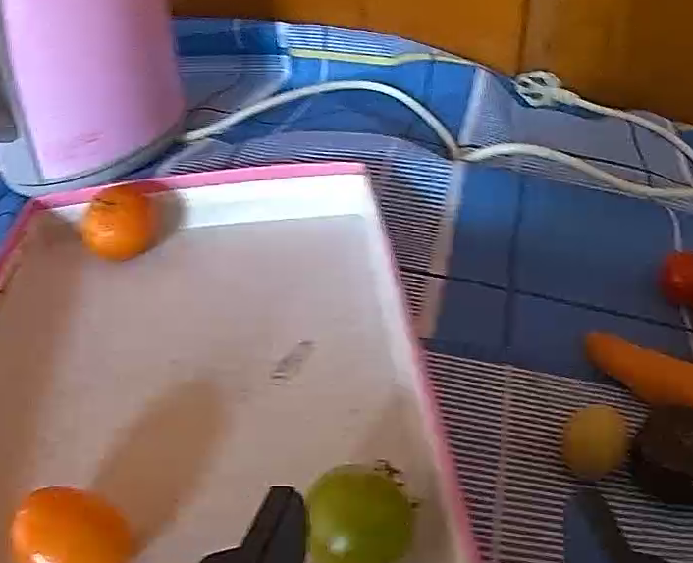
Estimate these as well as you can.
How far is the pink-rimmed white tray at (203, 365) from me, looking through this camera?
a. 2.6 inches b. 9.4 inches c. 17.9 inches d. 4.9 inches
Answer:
b. 9.4 inches
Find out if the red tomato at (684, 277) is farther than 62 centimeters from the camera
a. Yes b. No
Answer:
b. No
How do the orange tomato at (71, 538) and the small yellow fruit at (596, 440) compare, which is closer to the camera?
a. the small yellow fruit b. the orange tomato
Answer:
b. the orange tomato
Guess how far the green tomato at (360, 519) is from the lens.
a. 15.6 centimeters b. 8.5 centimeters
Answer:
a. 15.6 centimeters
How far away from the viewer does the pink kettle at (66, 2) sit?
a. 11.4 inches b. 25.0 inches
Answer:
a. 11.4 inches
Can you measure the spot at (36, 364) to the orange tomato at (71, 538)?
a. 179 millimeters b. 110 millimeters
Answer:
b. 110 millimeters
